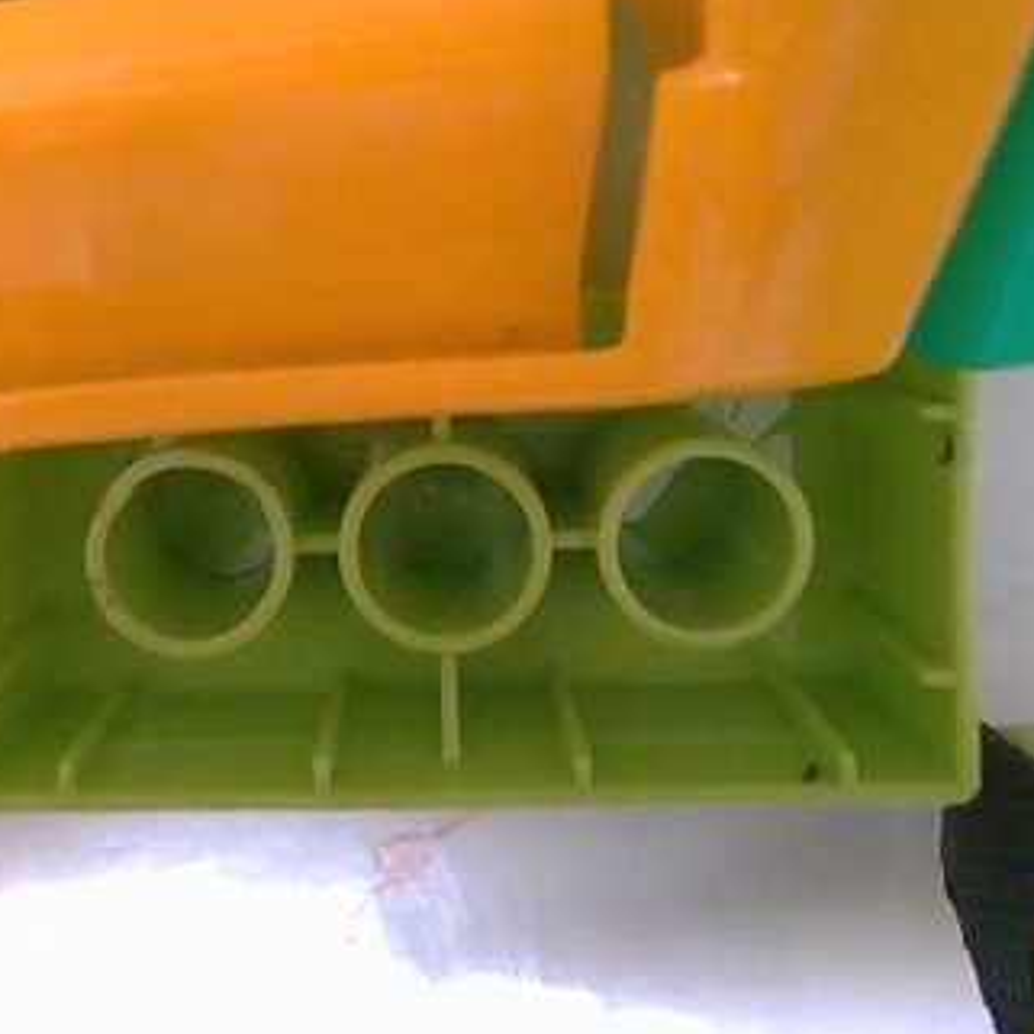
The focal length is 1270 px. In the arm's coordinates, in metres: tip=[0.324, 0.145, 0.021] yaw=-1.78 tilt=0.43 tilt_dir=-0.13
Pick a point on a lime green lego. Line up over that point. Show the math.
Lime green lego: pixel (671, 603)
Spot straight below the gripper: (401, 784)
Offset right in the image ≈ 0.019 m
Offset up in the image ≈ 0.015 m
Image right, in the arm's axes = (cos(yaw), sin(yaw)) = (cos(-1.78), sin(-1.78)) = (-0.208, -0.978)
Image up, in the arm's axes = (-sin(yaw), cos(yaw)) = (0.978, -0.208)
Move = offset right · image right + offset up · image up = 0.019 · (-0.208, -0.978) + 0.015 · (0.978, -0.208) = (0.011, -0.022) m
New position = tip + move = (0.324, 0.145) + (0.011, -0.022) = (0.335, 0.123) m
Distance to move = √(0.011² + (-0.022)²) = 0.025 m
Already lined up (within 0.02 m)? 0.025 ≥ 0.02, so no
